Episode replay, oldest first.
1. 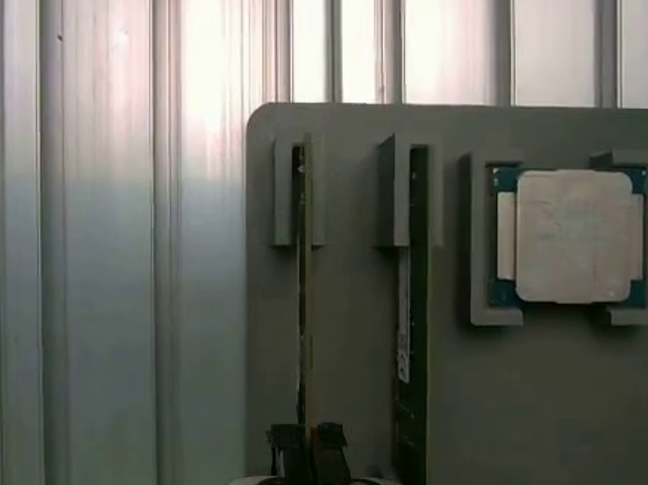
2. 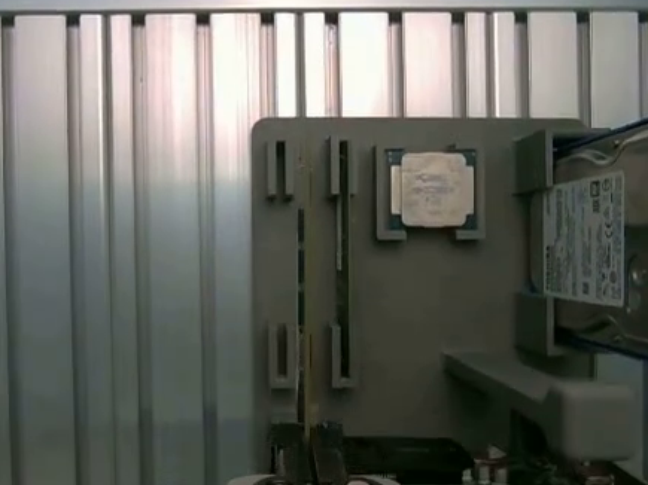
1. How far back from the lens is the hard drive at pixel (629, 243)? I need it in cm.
About 27.1 cm.
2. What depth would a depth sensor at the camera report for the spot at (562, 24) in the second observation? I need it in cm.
About 38.4 cm.
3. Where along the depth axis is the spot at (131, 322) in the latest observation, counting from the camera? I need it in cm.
About 34.7 cm.
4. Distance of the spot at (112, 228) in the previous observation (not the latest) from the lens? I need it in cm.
About 19.9 cm.
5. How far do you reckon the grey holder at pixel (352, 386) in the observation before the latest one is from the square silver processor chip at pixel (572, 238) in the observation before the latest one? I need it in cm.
About 8.7 cm.
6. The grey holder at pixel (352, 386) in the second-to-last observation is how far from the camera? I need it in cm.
About 20.0 cm.
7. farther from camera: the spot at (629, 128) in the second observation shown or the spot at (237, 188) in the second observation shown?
The spot at (237, 188) in the second observation shown.
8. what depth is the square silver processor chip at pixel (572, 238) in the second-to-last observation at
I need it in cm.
About 19.7 cm.
